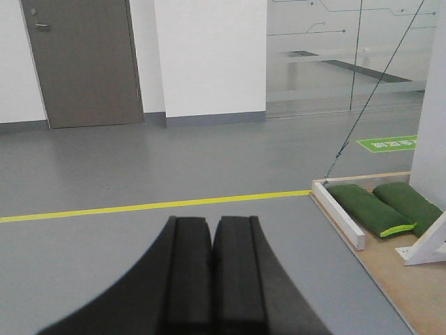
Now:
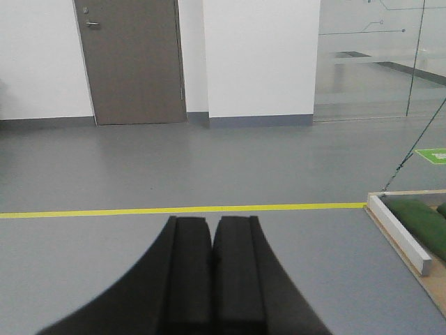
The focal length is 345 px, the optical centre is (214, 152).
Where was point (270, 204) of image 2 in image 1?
[224, 196]
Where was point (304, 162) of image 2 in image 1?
[257, 156]
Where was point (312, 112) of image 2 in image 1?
[264, 109]
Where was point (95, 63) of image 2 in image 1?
[46, 65]
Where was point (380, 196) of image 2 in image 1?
[323, 183]
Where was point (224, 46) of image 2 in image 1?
[177, 47]
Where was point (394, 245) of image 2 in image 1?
[335, 225]
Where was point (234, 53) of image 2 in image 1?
[187, 53]
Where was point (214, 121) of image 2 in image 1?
[171, 121]
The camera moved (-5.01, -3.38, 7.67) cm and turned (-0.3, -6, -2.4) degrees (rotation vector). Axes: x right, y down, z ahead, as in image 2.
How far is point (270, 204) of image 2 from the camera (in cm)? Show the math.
Match in image 1: (224, 196)
Lens distortion: small
Without the rotation = (224, 196) rotated by (0.3, 6, 2.4) degrees = (259, 196)
Disparity in x = 259 - 270 = -11 px
Pixels from centre = 259 - 214 = 45 px
Depth = (focal length * move right - pixels from centre * move ahead) / disparity = (345 * (-5.01) - 45 * 7.67) / (-11) = (-1728.45 - 345.15) / (-11) = -2073.6 / (-11) = 188.5 cm
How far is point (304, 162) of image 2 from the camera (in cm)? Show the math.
Match in image 1: (257, 156)
Lens distortion: small
Without the rotation = (257, 156) rotated by (0.3, 6, 2.4) degrees = (294, 157)
Disparity in x = 294 - 304 = -10 px
Pixels from centre = 294 - 214 = 80 px
Depth = (focal length * move right - pixels from centre * move ahead) / disparity = (345 * (-5.01) - 80 * 7.67) / (-10) = (-1728.45 - 613.6) / (-10) = -2342.05 / (-10) = 234.2 cm
